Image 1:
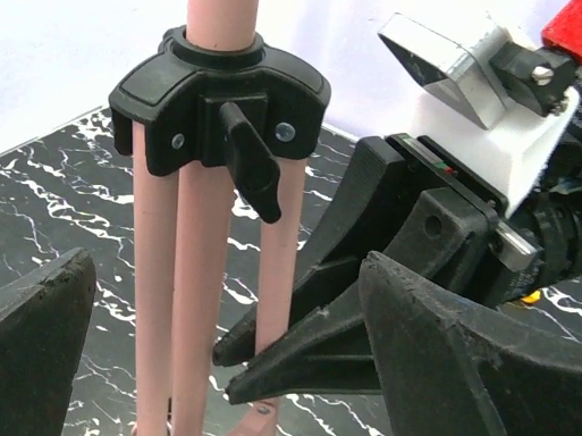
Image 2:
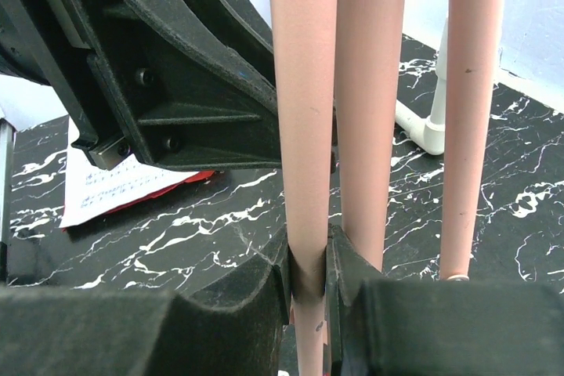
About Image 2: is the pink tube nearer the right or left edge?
Right.
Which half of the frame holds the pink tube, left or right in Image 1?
Left.
